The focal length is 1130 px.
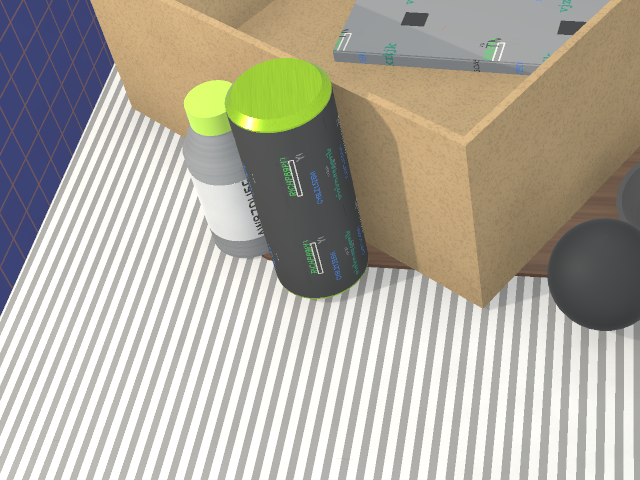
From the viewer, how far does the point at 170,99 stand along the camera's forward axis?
0.717 metres

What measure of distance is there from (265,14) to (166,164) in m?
0.151

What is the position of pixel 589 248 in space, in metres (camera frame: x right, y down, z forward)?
(0.131, 0.004, 0.548)

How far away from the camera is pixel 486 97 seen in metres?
0.712

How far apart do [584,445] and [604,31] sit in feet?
0.675

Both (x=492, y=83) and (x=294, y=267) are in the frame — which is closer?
(x=294, y=267)

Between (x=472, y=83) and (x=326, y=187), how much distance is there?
19.6 centimetres

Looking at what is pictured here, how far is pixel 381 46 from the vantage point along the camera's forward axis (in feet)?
2.459

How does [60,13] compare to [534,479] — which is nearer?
[534,479]

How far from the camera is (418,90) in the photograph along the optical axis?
727mm

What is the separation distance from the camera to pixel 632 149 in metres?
0.659

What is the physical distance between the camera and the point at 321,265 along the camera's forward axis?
0.604 metres

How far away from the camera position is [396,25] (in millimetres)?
762

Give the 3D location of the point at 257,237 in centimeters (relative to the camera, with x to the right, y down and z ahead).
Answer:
(-3.6, -0.1, 64.8)

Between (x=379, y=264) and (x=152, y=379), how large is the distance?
0.141 metres

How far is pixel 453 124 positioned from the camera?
70.0 cm

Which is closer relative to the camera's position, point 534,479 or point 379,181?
point 534,479
